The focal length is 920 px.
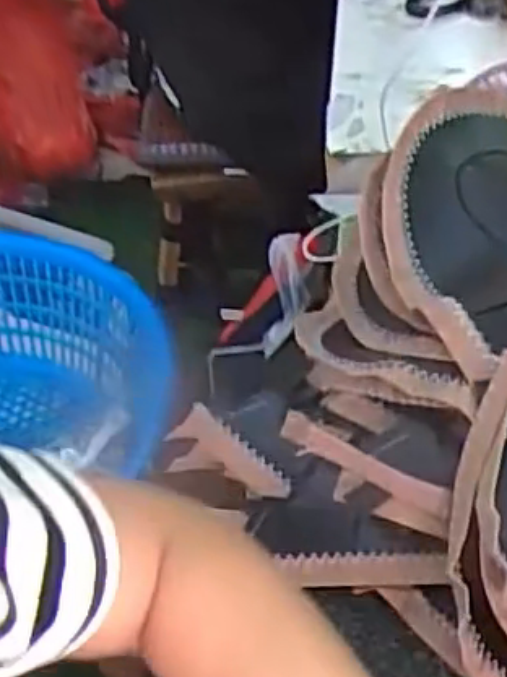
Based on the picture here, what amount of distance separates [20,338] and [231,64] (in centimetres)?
49.9

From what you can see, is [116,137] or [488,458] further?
[116,137]

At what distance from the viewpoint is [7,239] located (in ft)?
3.306

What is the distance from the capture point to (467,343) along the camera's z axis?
1.376 ft

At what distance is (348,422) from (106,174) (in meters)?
1.559

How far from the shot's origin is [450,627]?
1.453 ft

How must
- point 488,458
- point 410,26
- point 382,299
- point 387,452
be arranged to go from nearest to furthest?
point 488,458 < point 387,452 < point 382,299 < point 410,26

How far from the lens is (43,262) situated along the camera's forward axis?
1.002 m

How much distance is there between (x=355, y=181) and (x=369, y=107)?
0.251ft

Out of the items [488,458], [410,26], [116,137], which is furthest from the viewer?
[116,137]

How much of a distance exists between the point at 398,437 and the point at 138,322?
1.932ft

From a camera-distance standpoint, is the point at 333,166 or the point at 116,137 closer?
the point at 333,166

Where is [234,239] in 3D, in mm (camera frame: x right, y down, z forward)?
(-28, -168, 1678)

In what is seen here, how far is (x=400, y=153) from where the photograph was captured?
0.508 m

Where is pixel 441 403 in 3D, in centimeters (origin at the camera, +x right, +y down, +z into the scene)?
(8.6, 2.9, 41.6)

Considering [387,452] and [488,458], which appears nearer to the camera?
[488,458]

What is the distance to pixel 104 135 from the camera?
1907 mm

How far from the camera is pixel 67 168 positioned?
1880 mm

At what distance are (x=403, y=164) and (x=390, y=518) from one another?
19.2 cm

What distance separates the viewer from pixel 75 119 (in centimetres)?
184.8

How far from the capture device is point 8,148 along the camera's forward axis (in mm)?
1875

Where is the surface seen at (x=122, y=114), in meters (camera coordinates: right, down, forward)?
(-0.233, -0.405, 1.845)

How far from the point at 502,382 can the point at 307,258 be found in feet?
1.170
